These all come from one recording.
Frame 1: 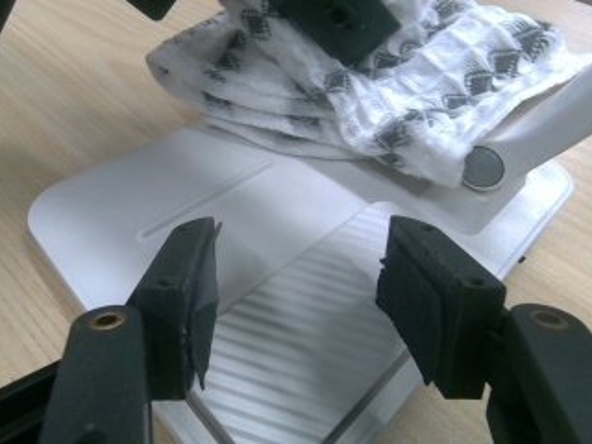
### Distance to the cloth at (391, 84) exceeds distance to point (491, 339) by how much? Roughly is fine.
7 cm.

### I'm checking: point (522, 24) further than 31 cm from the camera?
No.

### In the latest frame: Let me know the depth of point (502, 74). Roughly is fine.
14 cm.

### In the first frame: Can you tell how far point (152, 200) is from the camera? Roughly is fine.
13 cm.

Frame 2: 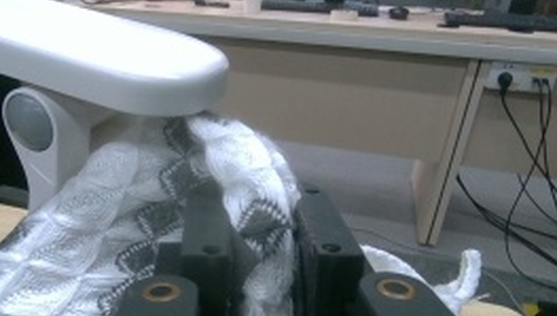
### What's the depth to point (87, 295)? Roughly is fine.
9 cm.

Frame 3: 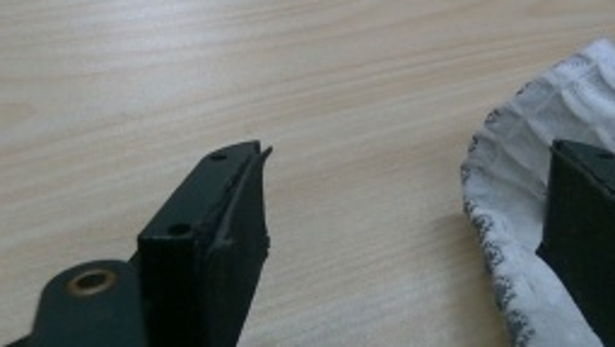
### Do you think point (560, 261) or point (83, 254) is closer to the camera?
Point (560, 261).

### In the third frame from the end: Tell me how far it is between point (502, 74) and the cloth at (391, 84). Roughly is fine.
4 cm.

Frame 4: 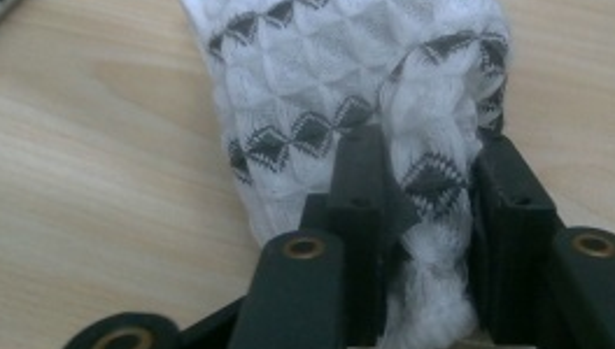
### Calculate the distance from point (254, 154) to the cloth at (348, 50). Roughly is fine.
3 cm.

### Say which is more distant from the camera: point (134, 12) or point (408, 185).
Point (134, 12).

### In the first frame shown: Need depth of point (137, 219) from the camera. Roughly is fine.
12 cm.

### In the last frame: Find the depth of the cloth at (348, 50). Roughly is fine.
10 cm.

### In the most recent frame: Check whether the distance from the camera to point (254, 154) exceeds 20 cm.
No.

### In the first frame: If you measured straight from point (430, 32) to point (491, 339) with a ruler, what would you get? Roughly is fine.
11 cm.

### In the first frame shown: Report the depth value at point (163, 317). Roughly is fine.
7 cm.

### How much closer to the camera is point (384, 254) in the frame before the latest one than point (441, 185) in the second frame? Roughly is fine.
150 cm.

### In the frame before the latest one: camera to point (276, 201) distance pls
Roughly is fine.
15 cm.

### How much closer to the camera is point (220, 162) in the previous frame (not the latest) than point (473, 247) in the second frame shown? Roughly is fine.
165 cm.

